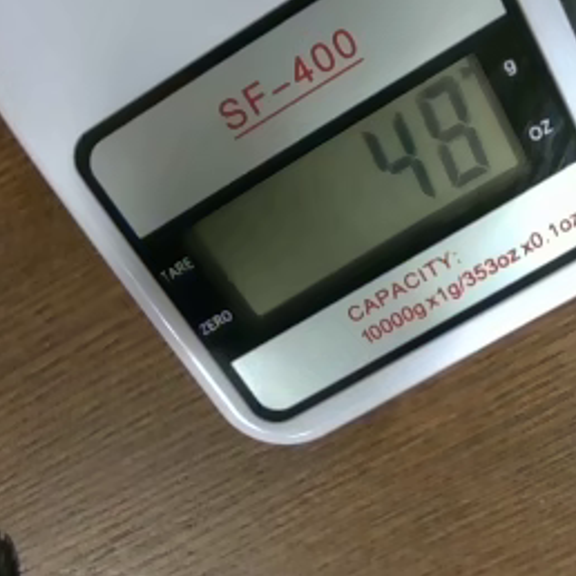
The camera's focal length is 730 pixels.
Find the depth of the display. 111 millimeters
Could you tell me how long the display is in the real world? 49 millimeters
will need to grip the display, how wide is it 17 millimeters
The scale is how far from the camera? 111 millimeters
